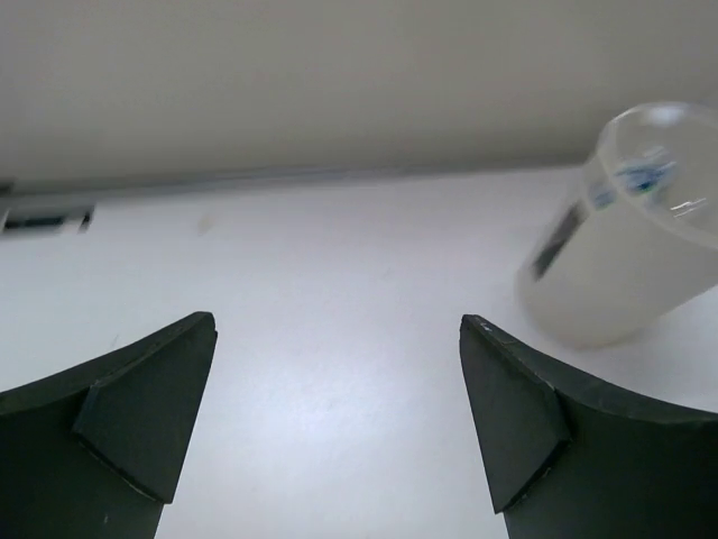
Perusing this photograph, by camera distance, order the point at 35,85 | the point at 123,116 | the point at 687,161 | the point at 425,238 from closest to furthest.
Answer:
1. the point at 687,161
2. the point at 35,85
3. the point at 123,116
4. the point at 425,238

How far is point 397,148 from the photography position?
71.0cm

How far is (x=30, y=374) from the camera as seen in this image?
19.55 inches

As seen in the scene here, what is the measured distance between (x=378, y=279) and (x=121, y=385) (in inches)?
20.96

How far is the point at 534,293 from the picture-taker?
577 millimetres

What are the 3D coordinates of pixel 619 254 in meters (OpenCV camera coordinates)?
(0.260, -0.019, 0.421)

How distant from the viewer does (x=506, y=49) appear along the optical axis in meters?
0.602

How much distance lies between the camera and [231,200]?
0.669m

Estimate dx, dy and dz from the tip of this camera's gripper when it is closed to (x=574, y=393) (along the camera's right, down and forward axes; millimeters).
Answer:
(47, 5, -69)

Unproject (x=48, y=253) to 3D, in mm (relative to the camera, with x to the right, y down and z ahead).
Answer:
(-406, -28, 586)

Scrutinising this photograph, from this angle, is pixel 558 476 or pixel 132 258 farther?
pixel 132 258

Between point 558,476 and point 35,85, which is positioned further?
point 35,85

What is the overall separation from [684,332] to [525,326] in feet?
0.781

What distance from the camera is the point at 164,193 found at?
2.175 ft

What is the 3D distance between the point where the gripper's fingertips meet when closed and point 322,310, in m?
0.433

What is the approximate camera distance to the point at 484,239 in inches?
26.58

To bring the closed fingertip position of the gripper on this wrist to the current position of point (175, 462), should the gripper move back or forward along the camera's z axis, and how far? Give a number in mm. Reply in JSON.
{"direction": "back", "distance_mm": 30}

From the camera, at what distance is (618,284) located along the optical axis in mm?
435

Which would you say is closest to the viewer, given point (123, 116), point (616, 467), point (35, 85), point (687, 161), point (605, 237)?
point (616, 467)

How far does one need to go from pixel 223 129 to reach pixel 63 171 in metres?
0.235

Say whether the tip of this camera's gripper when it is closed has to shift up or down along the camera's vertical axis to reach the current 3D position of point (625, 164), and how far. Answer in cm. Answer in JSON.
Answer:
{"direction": "up", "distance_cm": 13.1}

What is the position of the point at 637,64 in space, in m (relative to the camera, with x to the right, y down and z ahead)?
(0.442, -0.322, 0.670)

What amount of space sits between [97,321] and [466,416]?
46.4 cm

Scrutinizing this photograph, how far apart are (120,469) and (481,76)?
673 mm

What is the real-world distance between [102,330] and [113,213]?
0.621ft

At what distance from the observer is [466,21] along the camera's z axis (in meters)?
0.558

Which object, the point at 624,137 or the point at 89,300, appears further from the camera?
the point at 89,300
